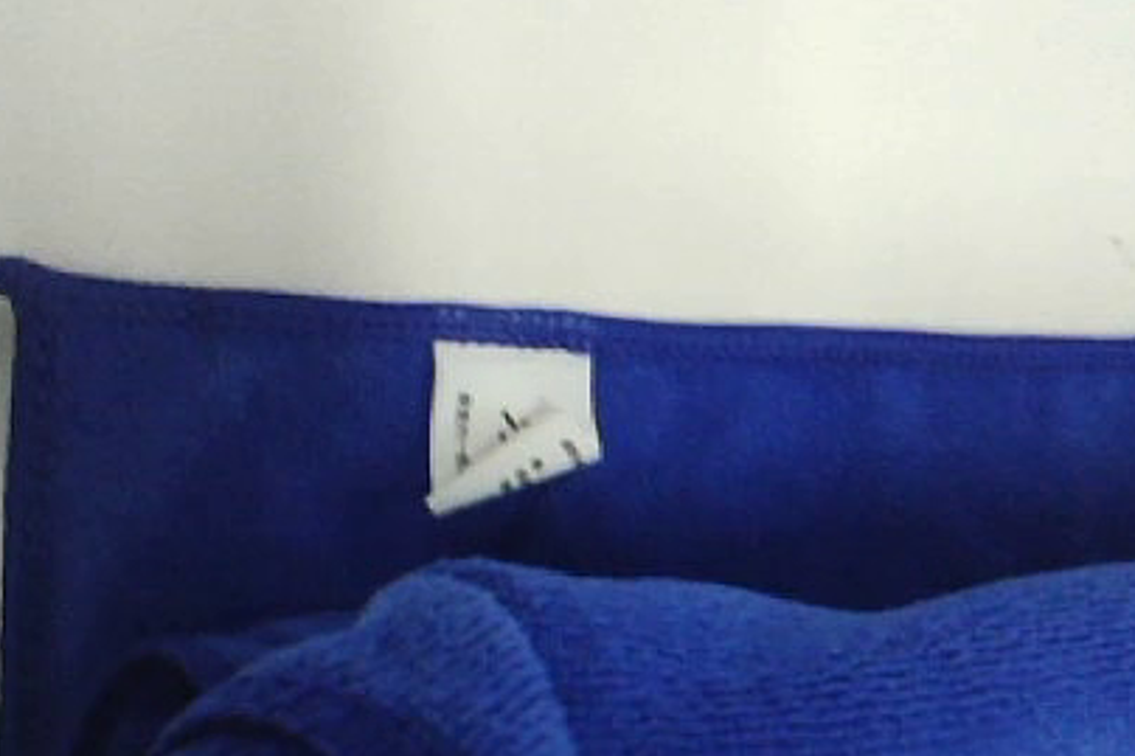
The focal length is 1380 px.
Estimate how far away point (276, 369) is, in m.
0.190
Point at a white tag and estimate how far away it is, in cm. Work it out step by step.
Pixel: (509, 428)
Edge pixels: (430, 428), (595, 433)
Size in the image = √((595 − 430)² + (433 − 428)²) = 165 px
Actual size ≈ 2.5 cm
Distance from the camera = focal length × actual size ÷ size in the image = 1380 × 2.5 ÷ 165 = 20.9 cm
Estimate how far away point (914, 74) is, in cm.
23.9
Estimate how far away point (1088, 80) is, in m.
0.253
